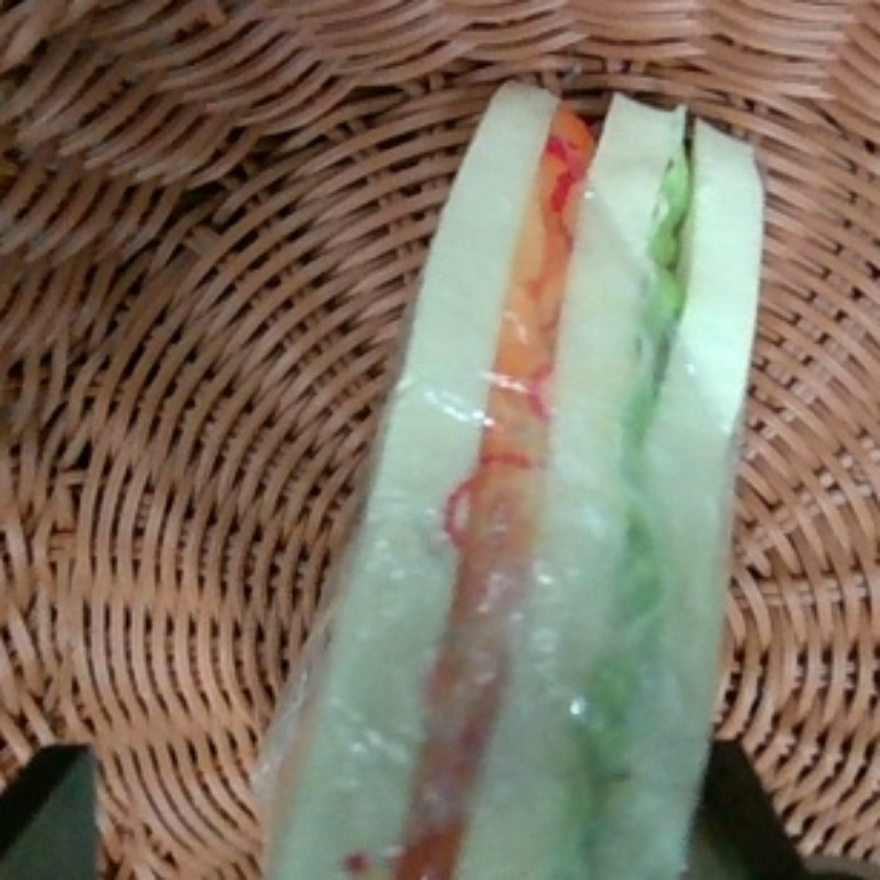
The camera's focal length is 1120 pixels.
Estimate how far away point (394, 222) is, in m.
0.20
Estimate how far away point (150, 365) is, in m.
0.21
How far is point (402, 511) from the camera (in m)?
0.14
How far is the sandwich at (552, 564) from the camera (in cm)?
15.0
